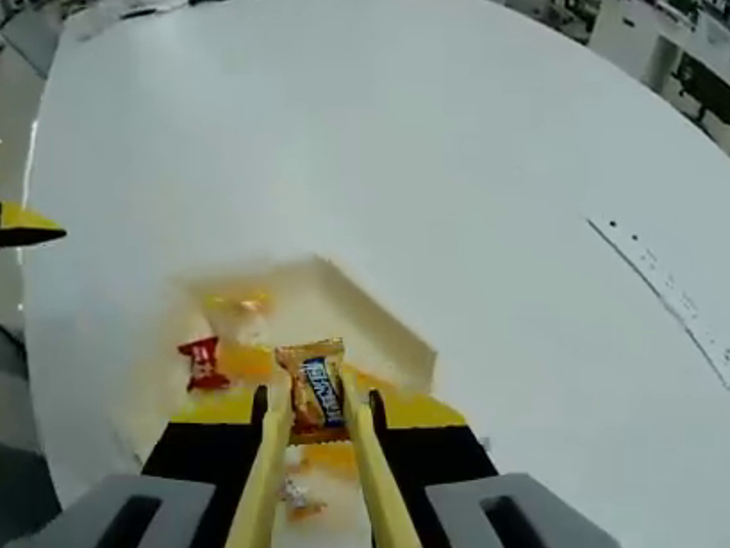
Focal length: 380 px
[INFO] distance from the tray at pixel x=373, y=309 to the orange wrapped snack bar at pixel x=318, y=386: 5.7 inches
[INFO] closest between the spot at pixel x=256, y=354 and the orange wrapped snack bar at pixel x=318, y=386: The orange wrapped snack bar at pixel x=318, y=386
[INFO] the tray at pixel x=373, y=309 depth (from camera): 10.7 inches
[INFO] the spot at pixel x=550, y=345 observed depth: 11.5 inches
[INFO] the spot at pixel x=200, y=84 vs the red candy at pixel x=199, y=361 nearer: The red candy at pixel x=199, y=361
